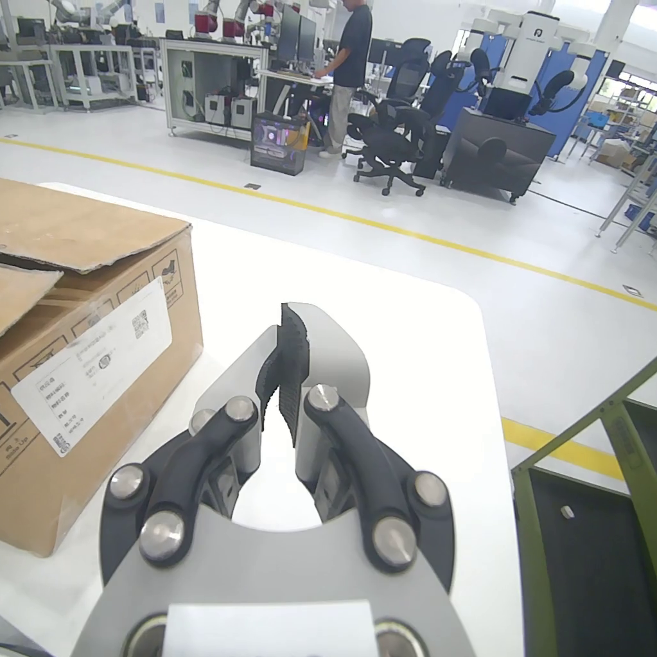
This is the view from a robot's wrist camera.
farther one between the box and the white label ... white label
the white label longest dimension (centimeters) ... 12
the worktop z distance from camera (centimeters) ... 45
spatial distance the box @ (34, 321) to the white label @ (91, 366) (centimeters) ... 5
